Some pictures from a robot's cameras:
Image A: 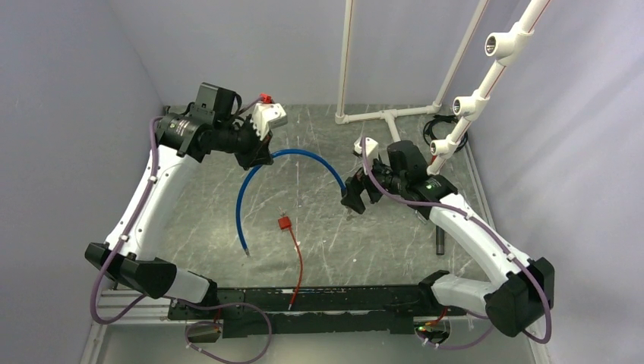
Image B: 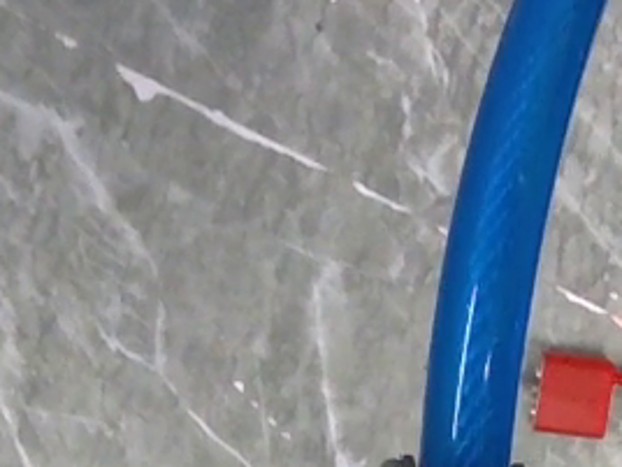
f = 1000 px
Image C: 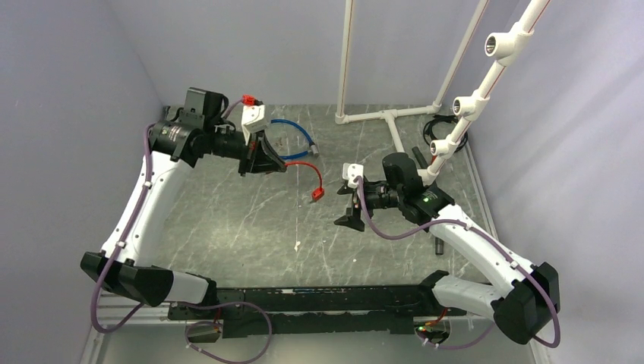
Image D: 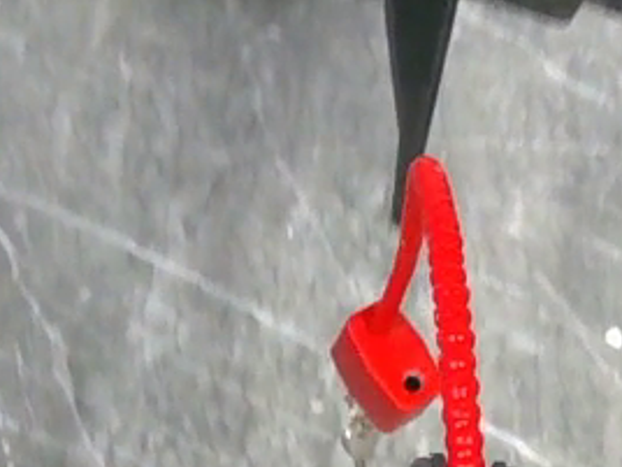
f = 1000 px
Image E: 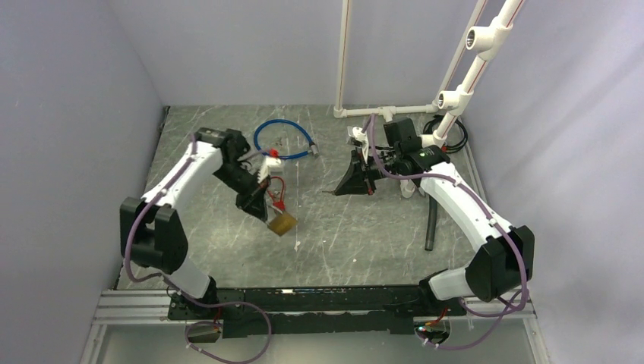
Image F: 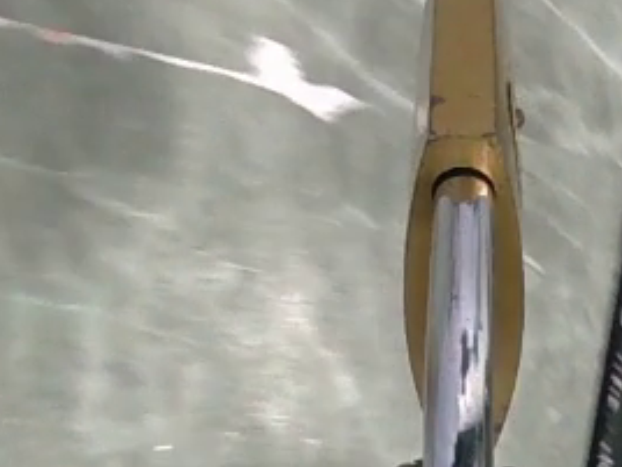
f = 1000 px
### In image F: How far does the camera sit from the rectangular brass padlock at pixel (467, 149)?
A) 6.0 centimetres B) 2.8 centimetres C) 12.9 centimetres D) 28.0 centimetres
C

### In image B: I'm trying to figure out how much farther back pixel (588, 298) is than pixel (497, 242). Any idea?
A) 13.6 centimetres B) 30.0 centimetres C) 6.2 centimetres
B

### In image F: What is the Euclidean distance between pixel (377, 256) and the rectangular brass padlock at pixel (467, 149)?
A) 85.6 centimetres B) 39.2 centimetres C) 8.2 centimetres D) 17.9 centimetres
D

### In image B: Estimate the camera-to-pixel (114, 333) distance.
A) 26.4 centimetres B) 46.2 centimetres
B

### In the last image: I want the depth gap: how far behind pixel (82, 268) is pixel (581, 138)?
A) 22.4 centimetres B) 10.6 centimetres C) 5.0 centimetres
C

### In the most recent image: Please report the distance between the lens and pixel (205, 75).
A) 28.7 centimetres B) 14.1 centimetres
A

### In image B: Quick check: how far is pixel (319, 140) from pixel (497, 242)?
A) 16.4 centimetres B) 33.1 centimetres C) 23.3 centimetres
B

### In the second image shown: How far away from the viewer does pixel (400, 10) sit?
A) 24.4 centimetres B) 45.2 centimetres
B

